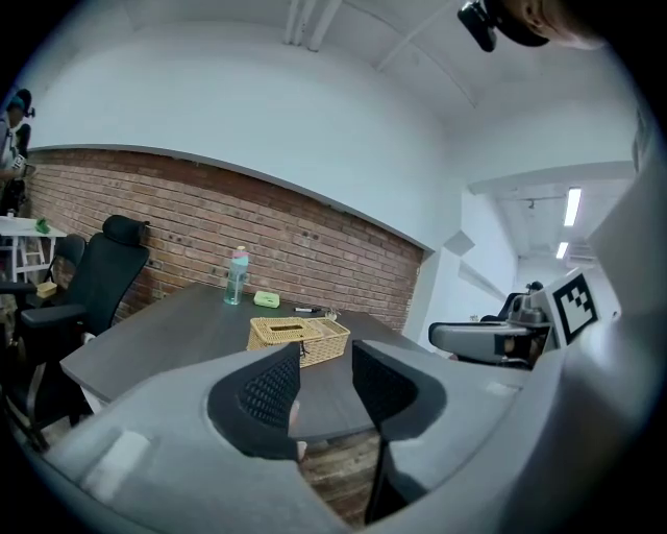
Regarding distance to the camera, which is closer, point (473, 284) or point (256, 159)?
point (256, 159)

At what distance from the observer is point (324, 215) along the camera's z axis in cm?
102.3

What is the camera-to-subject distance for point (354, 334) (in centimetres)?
73.7

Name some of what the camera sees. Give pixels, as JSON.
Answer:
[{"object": "box", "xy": [298, 338]}]

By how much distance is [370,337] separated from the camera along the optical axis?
2.447 feet

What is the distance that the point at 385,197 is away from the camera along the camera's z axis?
1.039 metres

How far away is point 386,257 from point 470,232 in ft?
2.997

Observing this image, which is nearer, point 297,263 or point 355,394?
point 355,394

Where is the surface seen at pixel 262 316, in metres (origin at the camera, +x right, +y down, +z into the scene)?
(-0.316, 0.229, 0.646)

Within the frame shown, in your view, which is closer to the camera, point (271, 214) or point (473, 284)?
point (271, 214)

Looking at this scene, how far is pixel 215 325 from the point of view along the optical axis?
439mm

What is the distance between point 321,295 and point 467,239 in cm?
143.6

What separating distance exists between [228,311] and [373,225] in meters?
1.085

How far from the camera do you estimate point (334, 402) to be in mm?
295

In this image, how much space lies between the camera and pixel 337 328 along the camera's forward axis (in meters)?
0.566

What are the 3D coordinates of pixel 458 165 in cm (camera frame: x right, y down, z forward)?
(136.0, -109.2, 127.5)

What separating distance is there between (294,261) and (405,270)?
3.240 feet

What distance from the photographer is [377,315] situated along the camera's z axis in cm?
127.7
